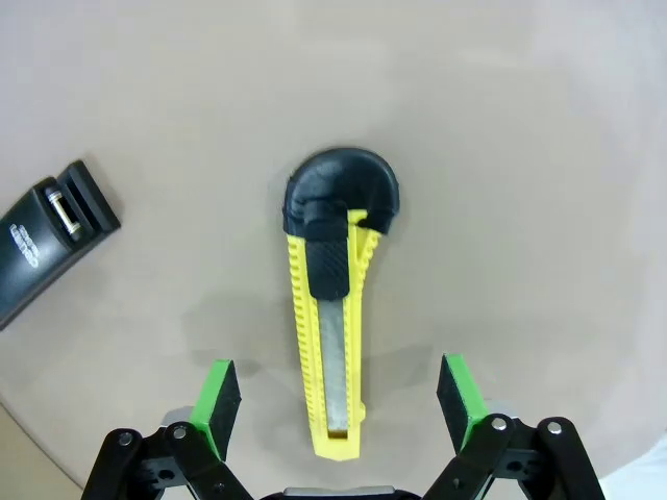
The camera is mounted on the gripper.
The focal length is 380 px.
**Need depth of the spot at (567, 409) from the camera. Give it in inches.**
7 inches

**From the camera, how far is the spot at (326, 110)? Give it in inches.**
5 inches

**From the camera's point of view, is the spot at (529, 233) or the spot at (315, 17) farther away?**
the spot at (529, 233)

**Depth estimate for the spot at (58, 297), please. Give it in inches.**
6 inches

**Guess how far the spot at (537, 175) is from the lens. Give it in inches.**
5 inches

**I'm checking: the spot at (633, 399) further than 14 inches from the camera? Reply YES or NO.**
NO

